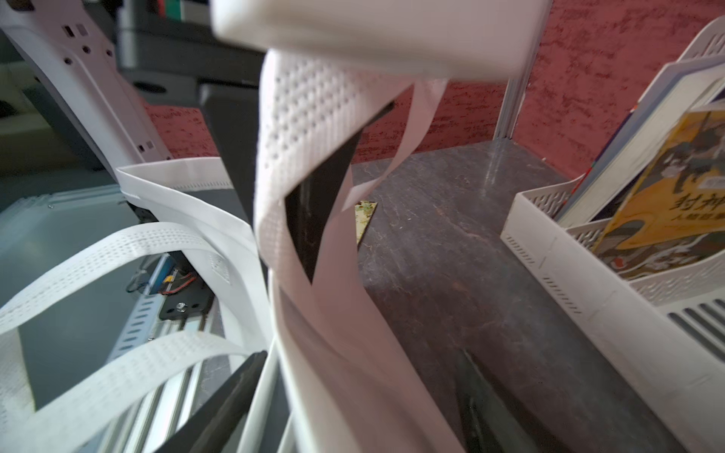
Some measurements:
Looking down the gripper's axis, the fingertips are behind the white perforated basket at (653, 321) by 0.12m.
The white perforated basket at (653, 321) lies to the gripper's right.
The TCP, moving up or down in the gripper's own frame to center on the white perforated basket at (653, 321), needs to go 0.10m down.
